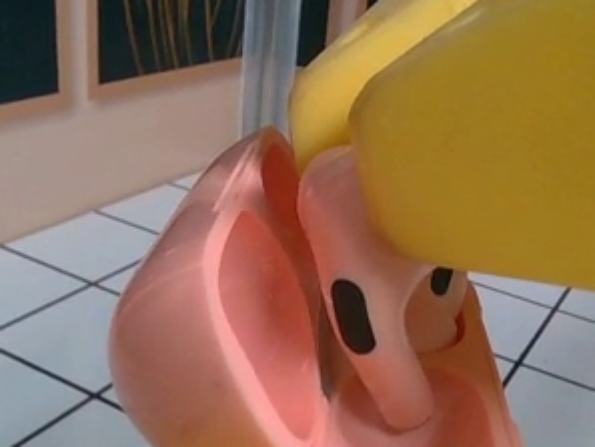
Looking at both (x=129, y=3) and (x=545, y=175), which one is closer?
(x=545, y=175)

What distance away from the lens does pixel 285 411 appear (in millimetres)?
69

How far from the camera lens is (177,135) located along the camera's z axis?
0.805 m

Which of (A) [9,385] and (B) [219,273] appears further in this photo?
(A) [9,385]

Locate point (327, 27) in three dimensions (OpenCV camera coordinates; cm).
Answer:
(3.3, -20.7, 84.5)

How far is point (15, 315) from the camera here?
555mm

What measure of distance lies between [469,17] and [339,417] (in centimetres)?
4.1

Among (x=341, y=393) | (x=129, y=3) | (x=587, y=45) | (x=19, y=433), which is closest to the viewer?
(x=587, y=45)

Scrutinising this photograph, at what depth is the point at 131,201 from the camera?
0.756 meters

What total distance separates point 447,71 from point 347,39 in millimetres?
31

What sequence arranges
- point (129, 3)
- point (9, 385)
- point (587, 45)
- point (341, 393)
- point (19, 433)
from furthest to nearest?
point (129, 3), point (9, 385), point (19, 433), point (341, 393), point (587, 45)

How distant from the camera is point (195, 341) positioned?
61 mm

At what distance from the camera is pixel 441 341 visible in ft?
0.304

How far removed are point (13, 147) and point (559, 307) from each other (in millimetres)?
450

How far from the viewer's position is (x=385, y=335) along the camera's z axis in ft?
0.240

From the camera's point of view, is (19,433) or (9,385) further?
(9,385)

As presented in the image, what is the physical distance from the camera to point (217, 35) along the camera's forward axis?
0.816 m

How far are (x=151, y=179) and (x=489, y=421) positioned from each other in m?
0.732

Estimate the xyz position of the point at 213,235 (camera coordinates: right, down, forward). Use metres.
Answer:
(-0.007, 0.001, 0.070)

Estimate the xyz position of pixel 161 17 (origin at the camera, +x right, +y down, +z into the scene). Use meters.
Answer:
(-0.122, -0.187, 0.740)

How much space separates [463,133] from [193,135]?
779 mm

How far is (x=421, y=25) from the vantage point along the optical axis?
8.5 centimetres
